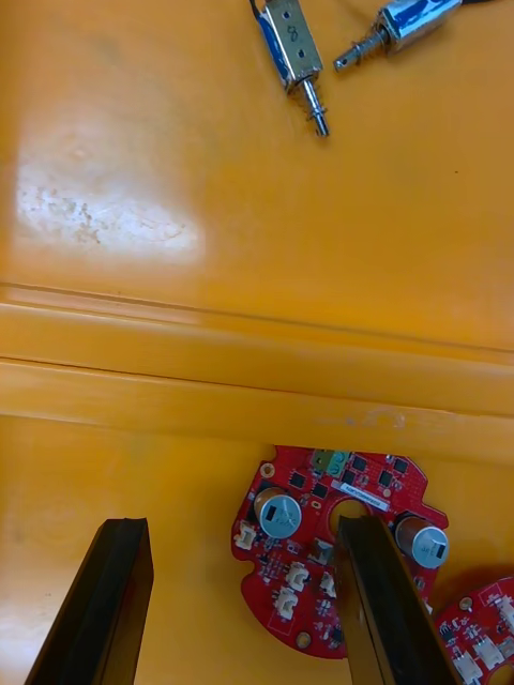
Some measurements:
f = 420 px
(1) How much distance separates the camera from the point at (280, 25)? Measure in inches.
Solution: Depth: 6.3 inches.
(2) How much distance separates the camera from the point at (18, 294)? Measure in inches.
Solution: Depth: 6.6 inches.
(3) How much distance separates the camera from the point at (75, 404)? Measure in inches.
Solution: Depth: 4.4 inches.
